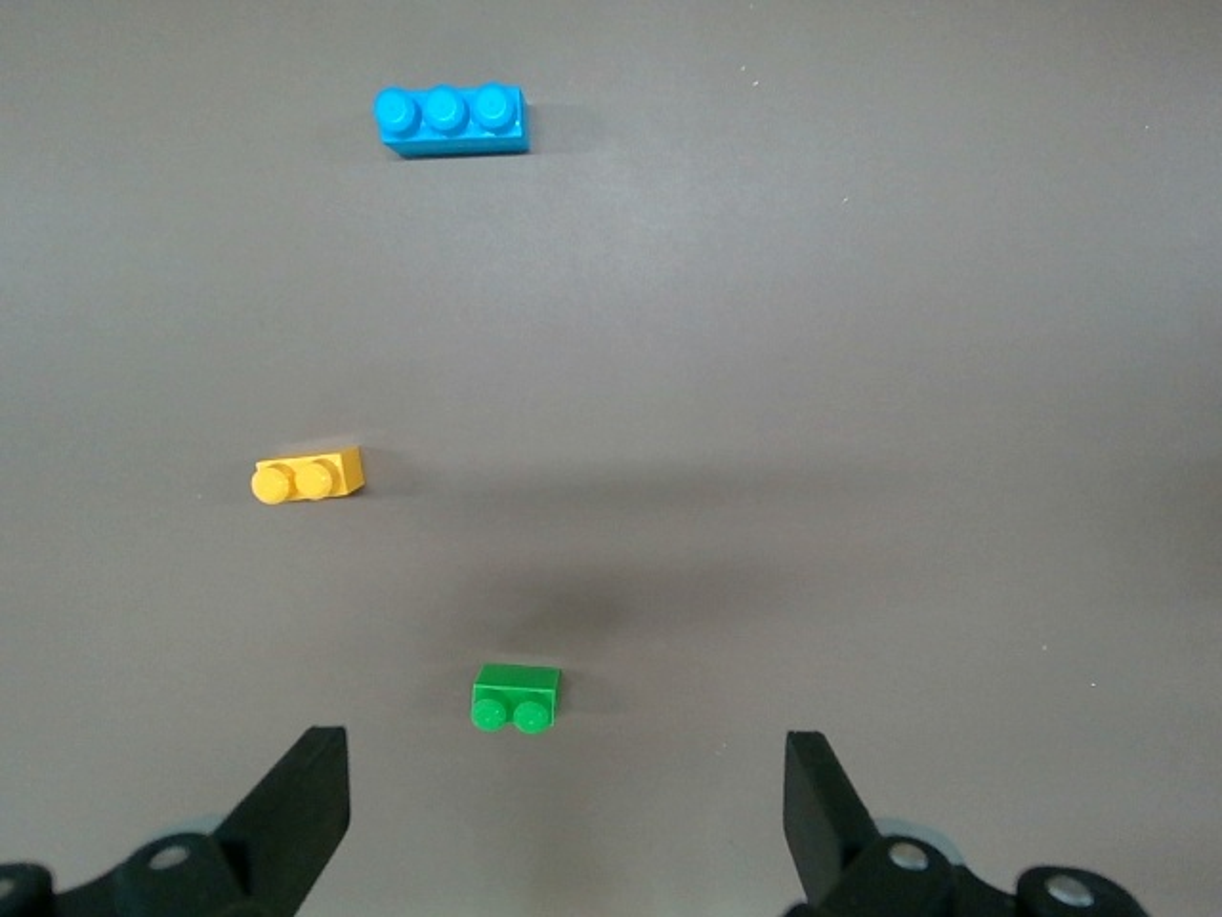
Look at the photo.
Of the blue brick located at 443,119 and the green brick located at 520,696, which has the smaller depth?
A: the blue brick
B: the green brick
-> A
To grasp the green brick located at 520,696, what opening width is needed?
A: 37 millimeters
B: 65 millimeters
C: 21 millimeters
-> B
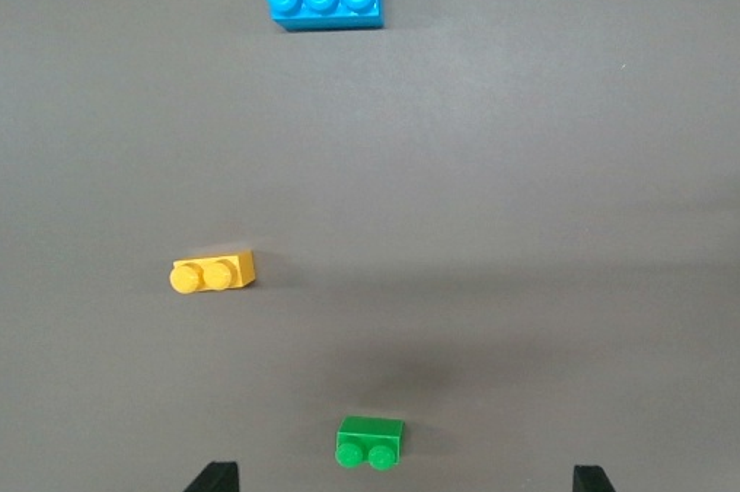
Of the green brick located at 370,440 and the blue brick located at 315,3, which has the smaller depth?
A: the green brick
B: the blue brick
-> B
